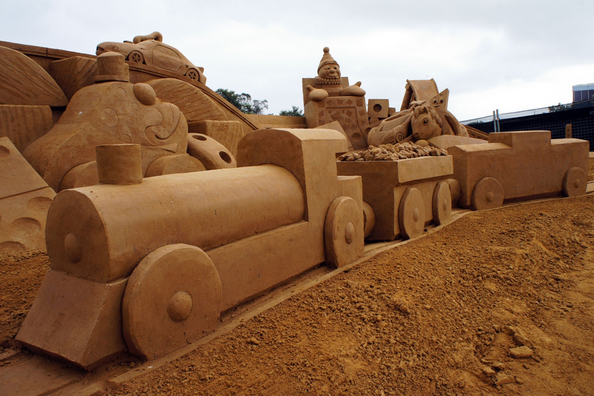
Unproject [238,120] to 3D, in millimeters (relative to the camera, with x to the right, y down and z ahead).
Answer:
(-1121, -1492, 7844)

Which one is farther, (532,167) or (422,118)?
(422,118)

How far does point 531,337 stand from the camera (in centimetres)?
236

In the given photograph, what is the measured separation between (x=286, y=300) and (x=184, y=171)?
2748mm

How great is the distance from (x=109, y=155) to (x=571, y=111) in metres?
14.7

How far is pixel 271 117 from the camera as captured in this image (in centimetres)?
1150

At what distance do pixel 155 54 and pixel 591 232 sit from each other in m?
7.15

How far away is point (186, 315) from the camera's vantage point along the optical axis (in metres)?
2.06

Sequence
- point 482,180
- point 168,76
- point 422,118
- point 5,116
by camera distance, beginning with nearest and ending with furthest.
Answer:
1. point 5,116
2. point 482,180
3. point 168,76
4. point 422,118

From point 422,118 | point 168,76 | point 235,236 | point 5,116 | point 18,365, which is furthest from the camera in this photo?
point 422,118

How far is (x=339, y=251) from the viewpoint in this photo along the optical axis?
10.6 feet

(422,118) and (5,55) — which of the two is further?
(422,118)

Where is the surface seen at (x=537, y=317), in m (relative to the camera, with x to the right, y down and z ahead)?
(1.52, 0.76, 2.58)

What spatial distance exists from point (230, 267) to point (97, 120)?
303 centimetres

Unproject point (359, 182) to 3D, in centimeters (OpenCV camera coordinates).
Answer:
(55, -14, 361)

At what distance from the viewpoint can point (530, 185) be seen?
604 cm

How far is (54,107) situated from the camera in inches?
192

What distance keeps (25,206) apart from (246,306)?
2.50 metres

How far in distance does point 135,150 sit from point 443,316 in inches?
81.3

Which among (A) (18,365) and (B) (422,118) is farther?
(B) (422,118)

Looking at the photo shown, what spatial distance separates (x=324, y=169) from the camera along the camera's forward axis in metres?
3.25

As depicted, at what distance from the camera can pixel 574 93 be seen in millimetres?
19250

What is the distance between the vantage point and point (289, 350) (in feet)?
7.00
